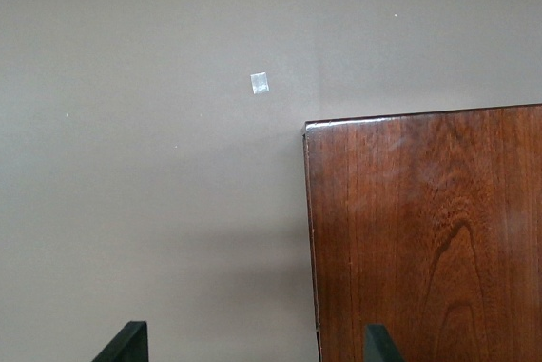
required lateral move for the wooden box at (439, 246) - right
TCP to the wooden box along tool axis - 220 mm
